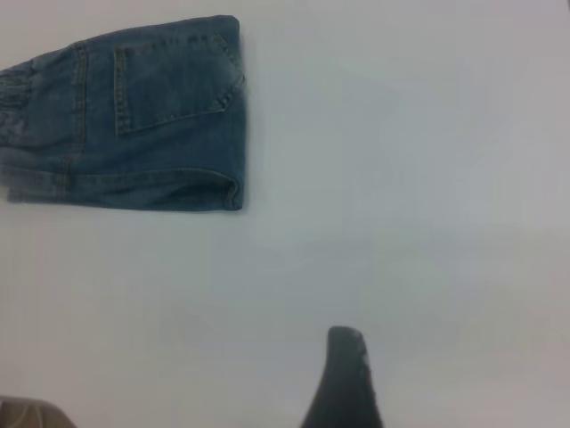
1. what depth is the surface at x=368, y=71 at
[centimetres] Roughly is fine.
59
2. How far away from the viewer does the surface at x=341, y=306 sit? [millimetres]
451
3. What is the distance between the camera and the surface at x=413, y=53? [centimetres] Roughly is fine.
59
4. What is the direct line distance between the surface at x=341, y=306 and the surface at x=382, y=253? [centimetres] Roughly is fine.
6
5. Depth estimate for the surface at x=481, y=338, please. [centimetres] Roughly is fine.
43
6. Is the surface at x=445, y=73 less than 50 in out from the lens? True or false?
True.
